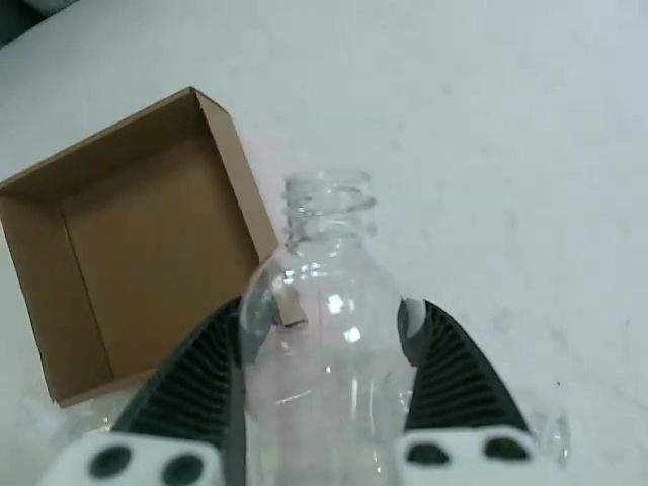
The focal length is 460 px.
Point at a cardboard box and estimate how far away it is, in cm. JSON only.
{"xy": [138, 228], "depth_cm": 32.5}
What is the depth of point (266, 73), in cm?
31.0
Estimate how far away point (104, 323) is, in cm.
32.8
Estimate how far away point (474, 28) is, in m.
0.283
